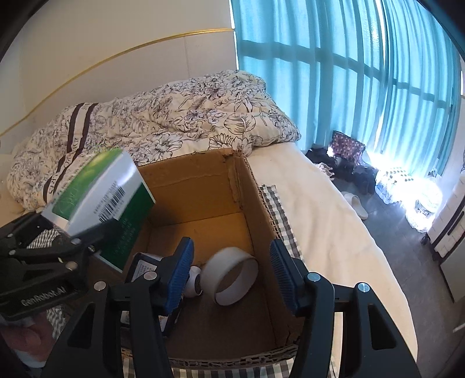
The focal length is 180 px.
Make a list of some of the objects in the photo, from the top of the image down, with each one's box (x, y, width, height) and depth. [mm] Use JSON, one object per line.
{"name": "floral comforter", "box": [7, 70, 293, 140], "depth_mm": 568}
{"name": "patterned bag", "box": [330, 131, 36, 34], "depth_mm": 1485}
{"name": "cardboard box", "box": [89, 149, 214, 220], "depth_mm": 336}
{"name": "white slipper", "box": [341, 192, 27, 28], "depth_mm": 1140}

